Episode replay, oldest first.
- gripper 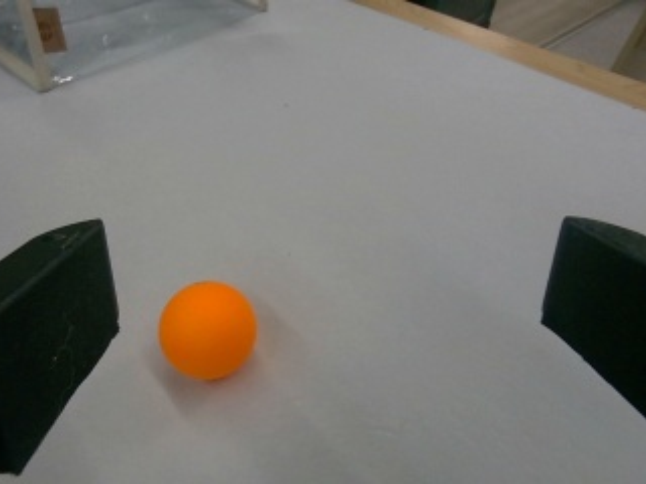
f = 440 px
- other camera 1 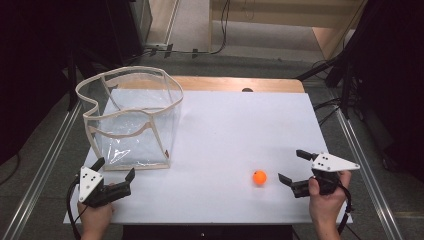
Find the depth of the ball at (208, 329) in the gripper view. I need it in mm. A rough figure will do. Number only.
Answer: 167
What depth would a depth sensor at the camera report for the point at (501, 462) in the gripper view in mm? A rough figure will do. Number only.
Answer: 170
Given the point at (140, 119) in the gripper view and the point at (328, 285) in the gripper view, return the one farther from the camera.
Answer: point at (140, 119) in the gripper view
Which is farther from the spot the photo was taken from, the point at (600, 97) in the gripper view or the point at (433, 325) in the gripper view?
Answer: point at (600, 97) in the gripper view
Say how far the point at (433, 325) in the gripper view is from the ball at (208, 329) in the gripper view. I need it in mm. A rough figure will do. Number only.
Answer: 105
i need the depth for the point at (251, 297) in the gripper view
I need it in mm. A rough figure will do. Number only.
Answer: 215
